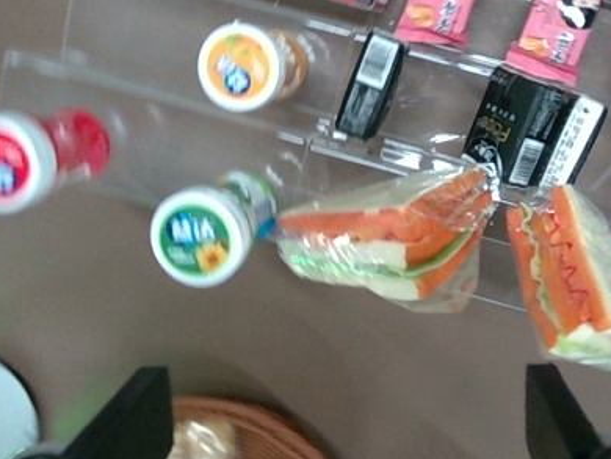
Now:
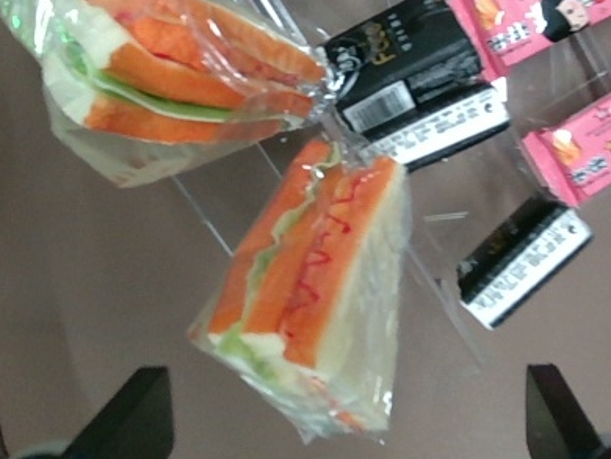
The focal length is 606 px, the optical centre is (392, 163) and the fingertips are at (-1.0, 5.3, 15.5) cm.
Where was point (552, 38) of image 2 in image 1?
[587, 25]
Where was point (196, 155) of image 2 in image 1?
[464, 271]
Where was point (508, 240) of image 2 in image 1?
out of view
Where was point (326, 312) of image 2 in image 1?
[597, 295]
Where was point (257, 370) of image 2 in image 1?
[588, 351]
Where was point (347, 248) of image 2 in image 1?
[578, 254]
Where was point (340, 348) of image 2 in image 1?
out of view
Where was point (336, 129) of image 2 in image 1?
[513, 194]
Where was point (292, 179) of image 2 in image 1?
[517, 241]
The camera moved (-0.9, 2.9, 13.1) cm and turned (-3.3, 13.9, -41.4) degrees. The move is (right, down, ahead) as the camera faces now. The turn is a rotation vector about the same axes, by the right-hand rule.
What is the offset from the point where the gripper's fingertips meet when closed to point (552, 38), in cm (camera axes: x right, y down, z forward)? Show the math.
Same point in image 1: (587, 25)
Lens distortion: small
Corrected for the turn = (587, 25) rotated by (3.3, -13.9, 41.4) degrees = (497, 107)
Parallax in y = 107 - 38 = 69 px
Pixels from centre = 107 - 163 = -56 px
Depth = (focal length × move down - pixels from centre × move ahead) / parallax = (606 × 2.9 - (-56) × 13.1) / 69 = (1757.4 - (-733.6)) / 69 = 2491 / 69 = 36.1 cm
Right of the camera = (x - centre x) × depth / focal length = (552 - 392) × 36.1 / 606 = 9.5 cm
Down from the camera = (y - centre y) × depth / focal length = (38 - 163) × 36.1 / 606 = -7.4 cm
From the fingertips = (right, down, depth) - fingertips = (9.5, -7.4, 36.1) - (-1.0, 5.3, 15.5) = (10.5, -12.7, 20.6) cm
Would the fingertips close on that exact spot? no
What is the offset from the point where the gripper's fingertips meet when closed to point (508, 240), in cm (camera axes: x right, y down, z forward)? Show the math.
Same point in image 1: out of view, so can't triangulate
Depth by eye ≈ 31.6 cm
Right of the camera = (x - centre x) × depth / focal length = (508 - 392) × 31.6 / 606 = 6.0 cm
Down from the camera = (y - centre y) × depth / focal length = (240 - 163) × 31.6 / 606 = 4.0 cm
From the fingertips = (right, down, depth) - fingertips = (6.0, 4.0, 31.6) - (-1.0, 5.3, 15.5) = (7.0, -1.3, 16.1) cm
Would the fingertips close on that exact spot? no
